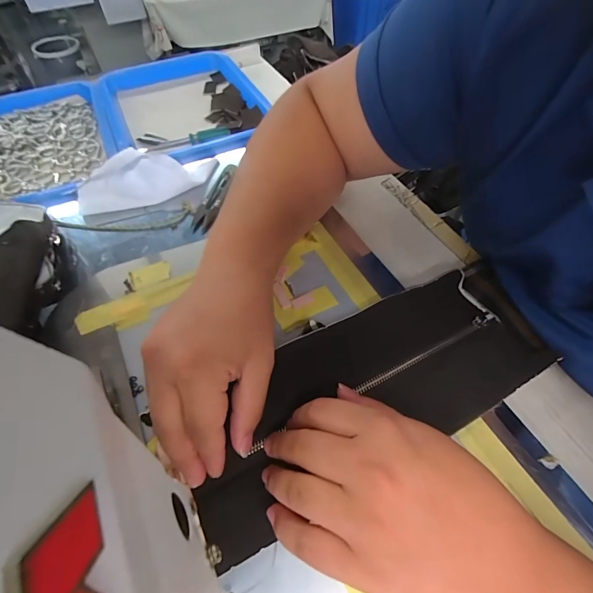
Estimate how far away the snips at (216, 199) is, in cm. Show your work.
Edge pixels: (231, 164), (193, 232)
Actual size ≈ 9.1 cm
Size in pixels = √((231 - 193)² + (232 - 164)²) = 78 px
Focal length ≈ 330 px
Distance from the camera = focal length × actual size / size in pixels = 330 × 9.1 / 78 = 38.5 cm
